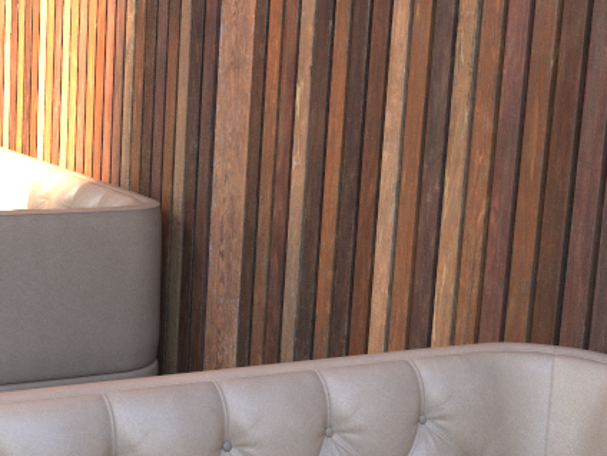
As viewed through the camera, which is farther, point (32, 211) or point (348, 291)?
point (32, 211)

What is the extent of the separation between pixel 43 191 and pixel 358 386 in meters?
3.10

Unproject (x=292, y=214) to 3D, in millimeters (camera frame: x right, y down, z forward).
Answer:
(-37, -44, 4137)

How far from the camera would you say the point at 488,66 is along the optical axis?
3.33 meters

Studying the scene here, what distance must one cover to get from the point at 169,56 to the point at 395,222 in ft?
4.97

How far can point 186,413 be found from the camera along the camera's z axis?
239 centimetres

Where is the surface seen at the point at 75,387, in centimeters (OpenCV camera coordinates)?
(-43, 30, 236)

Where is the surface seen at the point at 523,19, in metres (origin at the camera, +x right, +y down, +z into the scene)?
(0.54, -0.52, 3.21)

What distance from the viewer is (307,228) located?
407 cm

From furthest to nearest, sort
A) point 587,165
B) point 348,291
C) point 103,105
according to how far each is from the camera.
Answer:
1. point 103,105
2. point 348,291
3. point 587,165

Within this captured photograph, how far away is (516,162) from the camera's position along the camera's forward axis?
326cm

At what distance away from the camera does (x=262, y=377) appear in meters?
2.53

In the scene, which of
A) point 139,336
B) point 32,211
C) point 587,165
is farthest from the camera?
point 139,336

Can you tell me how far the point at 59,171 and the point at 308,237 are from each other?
1782 mm

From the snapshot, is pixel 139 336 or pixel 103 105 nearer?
pixel 139 336

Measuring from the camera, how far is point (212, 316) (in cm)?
465

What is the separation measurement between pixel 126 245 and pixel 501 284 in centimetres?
169

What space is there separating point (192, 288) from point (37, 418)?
2.53 metres

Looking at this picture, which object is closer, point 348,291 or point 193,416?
point 193,416

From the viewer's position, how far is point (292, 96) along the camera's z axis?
13.5 ft

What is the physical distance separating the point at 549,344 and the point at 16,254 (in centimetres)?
197

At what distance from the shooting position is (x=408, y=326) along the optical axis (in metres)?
3.66

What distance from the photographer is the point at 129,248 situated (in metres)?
4.55
